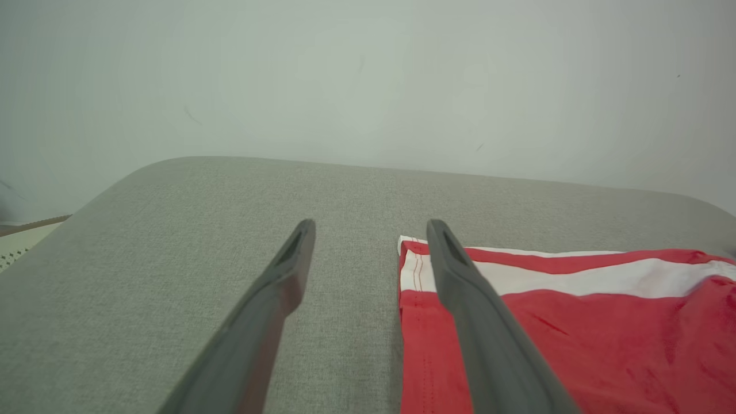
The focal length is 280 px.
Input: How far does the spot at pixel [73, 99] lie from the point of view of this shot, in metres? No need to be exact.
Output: 0.48
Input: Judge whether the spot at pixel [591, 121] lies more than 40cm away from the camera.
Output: Yes
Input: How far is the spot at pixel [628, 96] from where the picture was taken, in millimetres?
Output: 528
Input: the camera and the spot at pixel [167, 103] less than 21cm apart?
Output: No
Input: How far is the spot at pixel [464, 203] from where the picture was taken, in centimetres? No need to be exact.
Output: 36
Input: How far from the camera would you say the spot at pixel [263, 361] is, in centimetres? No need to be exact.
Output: 7
